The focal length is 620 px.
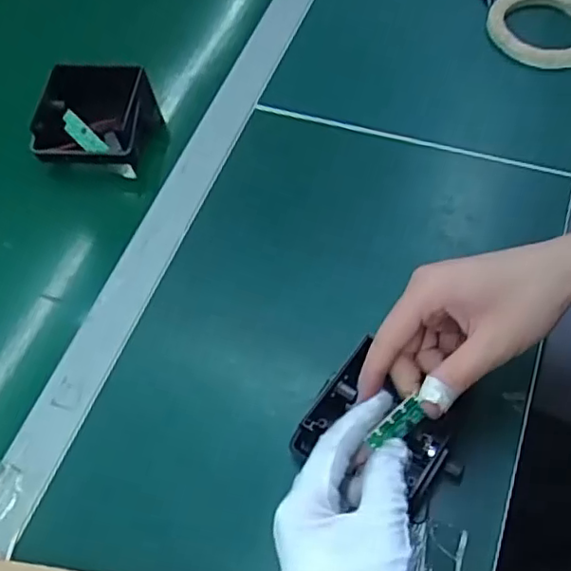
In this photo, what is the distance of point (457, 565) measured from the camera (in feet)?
1.20

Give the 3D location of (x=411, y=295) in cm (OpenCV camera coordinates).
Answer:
(7.3, 0.6, 35.1)

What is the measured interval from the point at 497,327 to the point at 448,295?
3.3 cm

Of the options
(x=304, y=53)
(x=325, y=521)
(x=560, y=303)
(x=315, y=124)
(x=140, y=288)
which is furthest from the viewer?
(x=304, y=53)

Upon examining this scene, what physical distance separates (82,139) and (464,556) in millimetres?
471

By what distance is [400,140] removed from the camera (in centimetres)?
56.3

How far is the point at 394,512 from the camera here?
31.1 cm

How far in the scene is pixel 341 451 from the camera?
12.84 inches

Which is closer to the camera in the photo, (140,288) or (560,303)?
(560,303)

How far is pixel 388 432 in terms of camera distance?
1.141 ft

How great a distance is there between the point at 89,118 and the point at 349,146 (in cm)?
24.3

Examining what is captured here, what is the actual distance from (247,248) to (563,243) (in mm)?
302

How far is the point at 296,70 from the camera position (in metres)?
0.82

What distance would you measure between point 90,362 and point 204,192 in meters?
0.17

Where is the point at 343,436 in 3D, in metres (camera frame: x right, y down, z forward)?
(0.032, 0.083, 0.329)

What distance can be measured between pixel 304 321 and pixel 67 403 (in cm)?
21.4

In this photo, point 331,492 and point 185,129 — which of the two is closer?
point 331,492

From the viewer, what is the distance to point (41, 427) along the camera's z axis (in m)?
0.46

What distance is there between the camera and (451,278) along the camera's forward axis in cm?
34.8

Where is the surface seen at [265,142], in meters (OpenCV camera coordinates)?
(-0.018, -0.134, 0.606)

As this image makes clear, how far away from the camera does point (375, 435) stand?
34.4 centimetres

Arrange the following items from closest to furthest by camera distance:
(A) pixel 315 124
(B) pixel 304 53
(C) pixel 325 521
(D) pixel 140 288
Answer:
(C) pixel 325 521
(D) pixel 140 288
(A) pixel 315 124
(B) pixel 304 53

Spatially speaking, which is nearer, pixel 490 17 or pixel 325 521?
pixel 325 521
